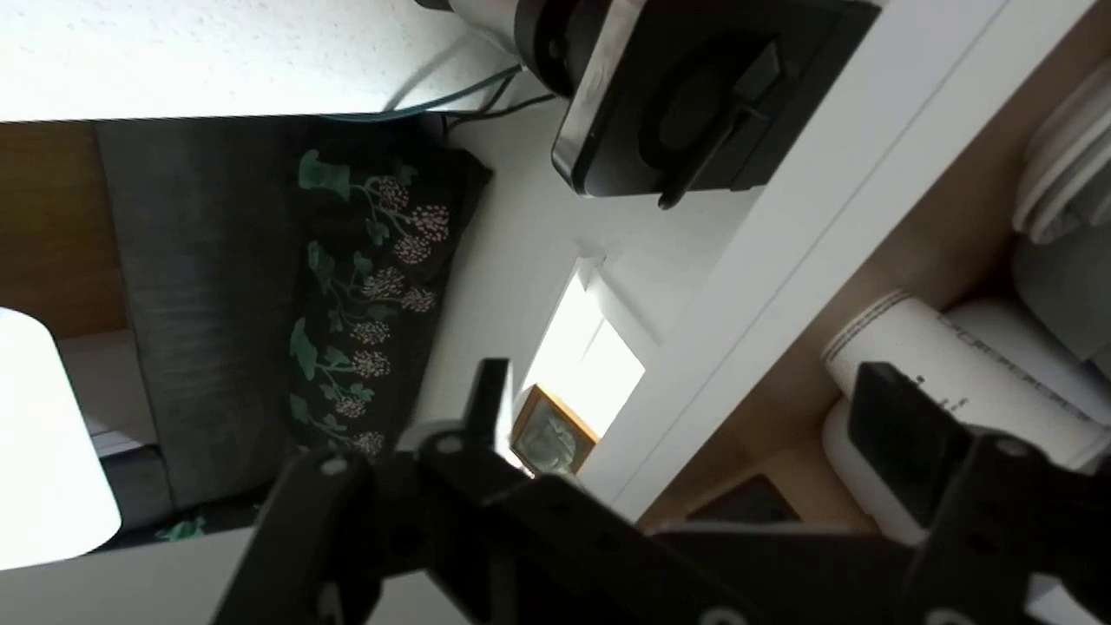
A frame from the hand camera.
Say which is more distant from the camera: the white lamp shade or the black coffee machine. the white lamp shade
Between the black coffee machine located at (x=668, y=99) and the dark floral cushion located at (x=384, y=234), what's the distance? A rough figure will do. 30 inches
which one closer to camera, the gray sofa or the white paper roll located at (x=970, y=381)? the white paper roll
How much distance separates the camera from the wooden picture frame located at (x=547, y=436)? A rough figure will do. 43 inches
